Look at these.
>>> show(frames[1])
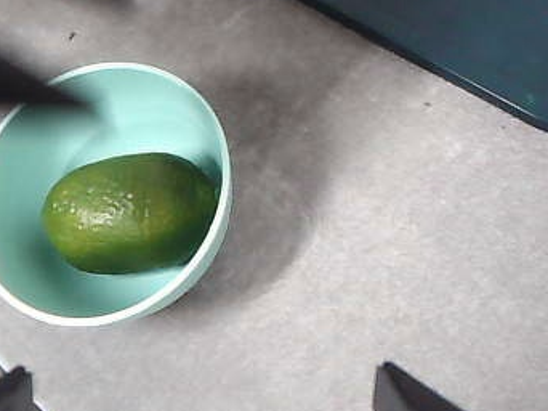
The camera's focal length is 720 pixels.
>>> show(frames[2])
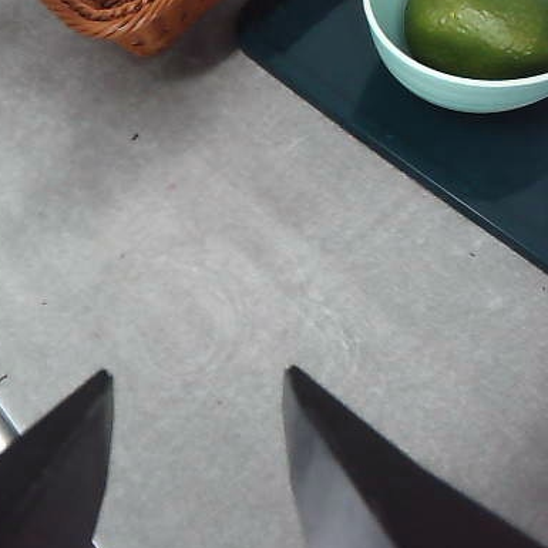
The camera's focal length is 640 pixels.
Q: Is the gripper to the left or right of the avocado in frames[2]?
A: left
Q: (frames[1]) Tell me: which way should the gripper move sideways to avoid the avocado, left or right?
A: right
